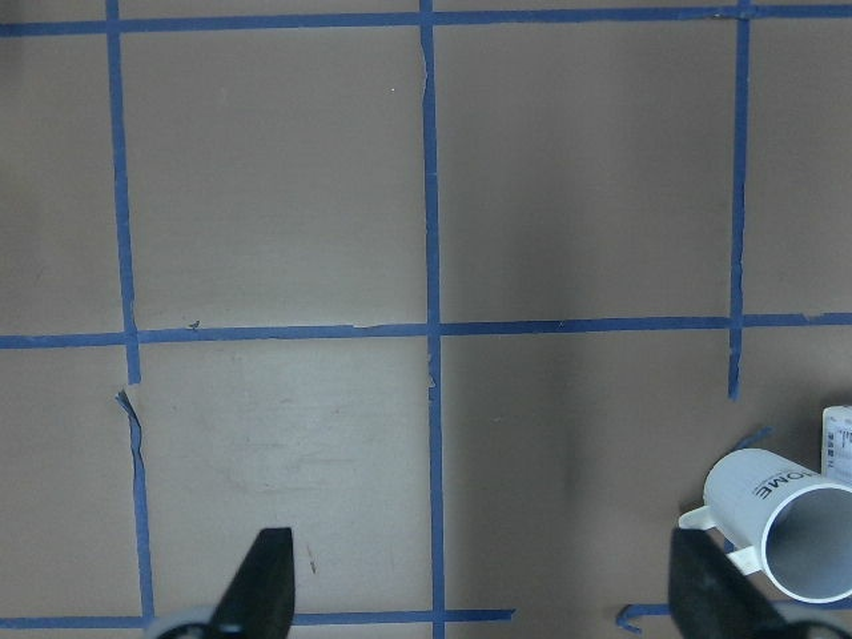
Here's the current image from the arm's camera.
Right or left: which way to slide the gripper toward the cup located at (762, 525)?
Right for the cup located at (762, 525).

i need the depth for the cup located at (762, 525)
The camera is 41.3 centimetres from the cup located at (762, 525).

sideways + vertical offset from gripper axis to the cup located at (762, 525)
To line the gripper up with the cup located at (762, 525) in its own frame, it should move 21.1 centimetres to the right and 10.6 centimetres down.

